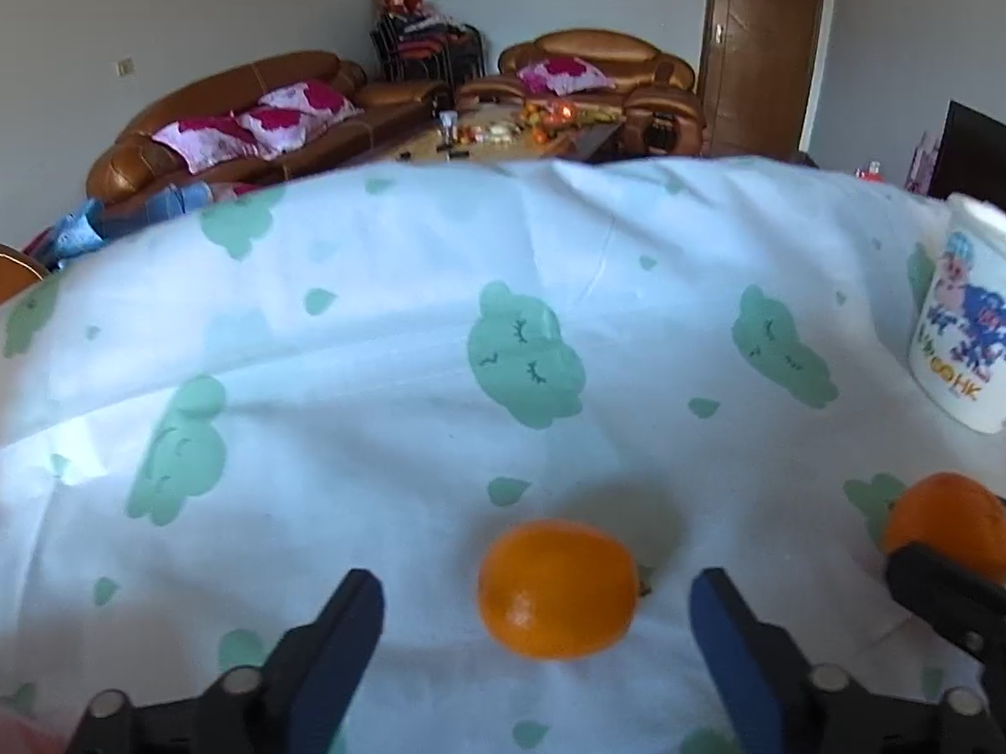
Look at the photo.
Any idea how wide the smaller orange located at column 557, row 587 is (cm)? Maybe 3.9 cm.
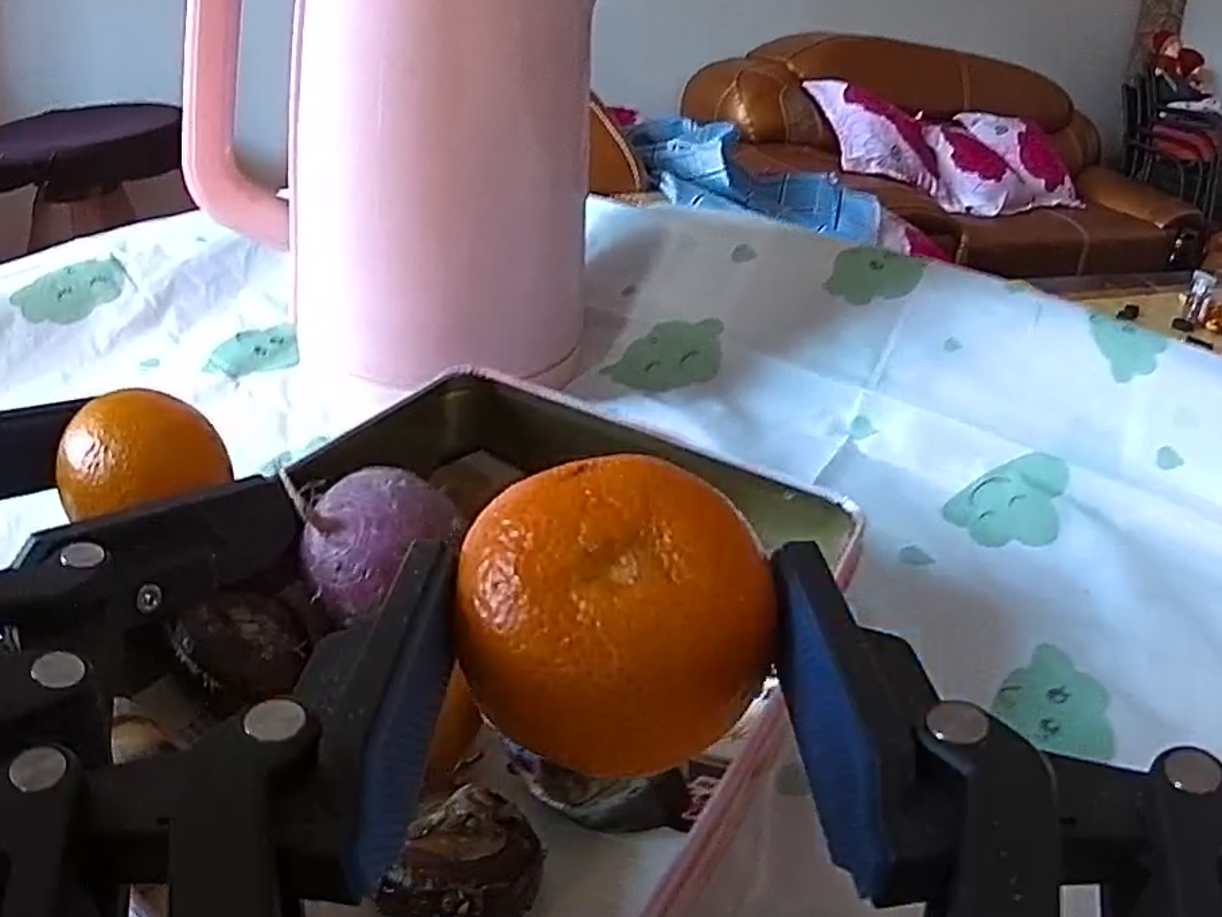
Any idea how wide the dimpled round orange located at column 617, row 609 is (cm)? Maybe 4.2 cm.
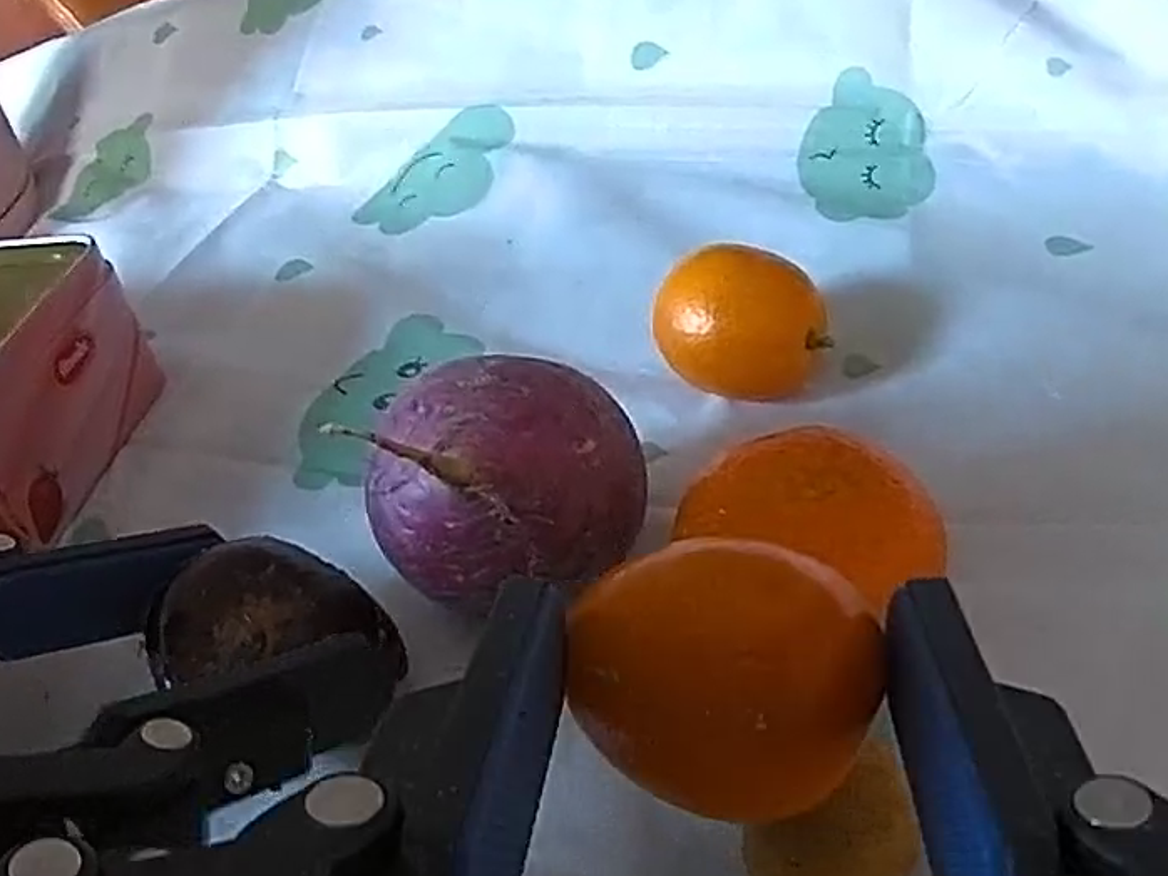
Any idea how wide the small orange located at column 720, row 664 is (cm)? Maybe 3.7 cm.
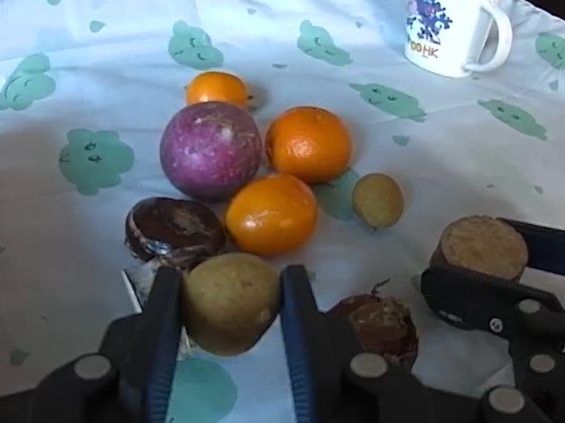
Any idea how wide the small brownish-green round fruit located at column 379, row 201 is (cm)? Maybe 2.8 cm.
